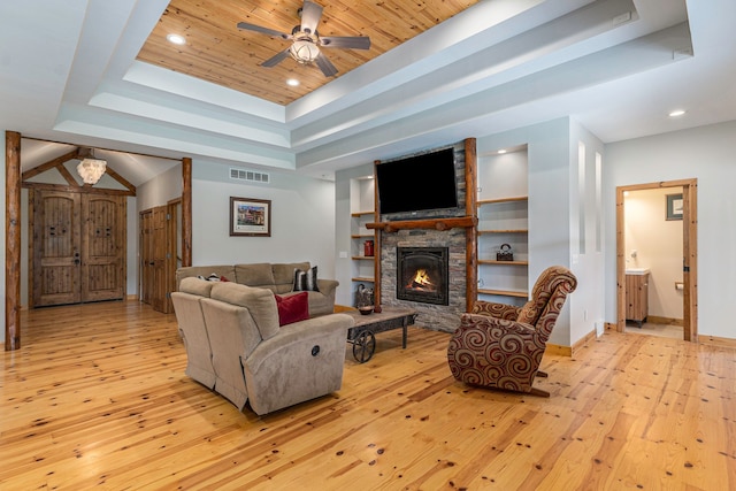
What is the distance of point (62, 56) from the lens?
9.48 feet

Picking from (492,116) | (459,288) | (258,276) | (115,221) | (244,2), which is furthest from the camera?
(115,221)

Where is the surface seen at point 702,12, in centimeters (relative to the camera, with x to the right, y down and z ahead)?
(214, -150, 240)

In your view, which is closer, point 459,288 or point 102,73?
point 102,73

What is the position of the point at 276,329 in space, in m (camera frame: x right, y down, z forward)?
(-0.66, 0.61, 2.70)

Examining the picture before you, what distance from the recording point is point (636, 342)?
4832mm

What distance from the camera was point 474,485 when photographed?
198cm

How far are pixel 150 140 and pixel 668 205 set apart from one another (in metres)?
7.97

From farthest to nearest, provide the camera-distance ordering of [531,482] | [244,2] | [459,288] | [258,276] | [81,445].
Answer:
[258,276], [459,288], [244,2], [81,445], [531,482]

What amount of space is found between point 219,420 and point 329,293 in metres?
3.54

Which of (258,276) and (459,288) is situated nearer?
(459,288)

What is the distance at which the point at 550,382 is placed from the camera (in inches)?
137

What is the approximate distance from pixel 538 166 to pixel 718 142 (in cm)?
229

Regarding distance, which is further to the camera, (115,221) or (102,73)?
(115,221)

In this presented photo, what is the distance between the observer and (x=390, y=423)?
105 inches

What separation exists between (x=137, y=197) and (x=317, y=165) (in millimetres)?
5087

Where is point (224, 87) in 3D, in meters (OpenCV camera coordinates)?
(-1.94, -2.13, 5.05)

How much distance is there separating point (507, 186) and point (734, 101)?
2.35 meters

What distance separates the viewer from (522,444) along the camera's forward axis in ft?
7.84

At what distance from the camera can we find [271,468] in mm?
2139

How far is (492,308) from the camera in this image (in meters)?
3.89

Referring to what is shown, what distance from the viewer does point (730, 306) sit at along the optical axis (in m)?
4.55

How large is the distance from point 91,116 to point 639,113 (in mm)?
6681
